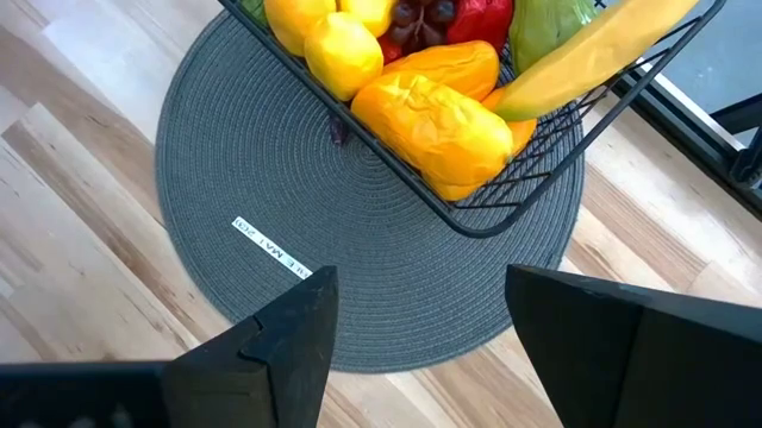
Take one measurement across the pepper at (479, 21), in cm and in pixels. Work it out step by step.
Actual span: about 4.2 cm
Edges: (456, 17), (509, 27)
Span in the image = sqrt((509 - 456)^2 + (27 - 17)^2) = 54 px
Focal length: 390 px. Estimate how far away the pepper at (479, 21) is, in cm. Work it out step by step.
Depth = focal length * actual span / span in the image = 390 * 4.2 / 54 = 30.3 cm
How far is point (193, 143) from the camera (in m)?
0.338
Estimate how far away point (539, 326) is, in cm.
8.6
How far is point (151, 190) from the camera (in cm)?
33.3
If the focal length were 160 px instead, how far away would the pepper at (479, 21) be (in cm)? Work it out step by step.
Depth = focal length * actual span / span in the image = 160 * 4.2 / 54 = 12.4 cm
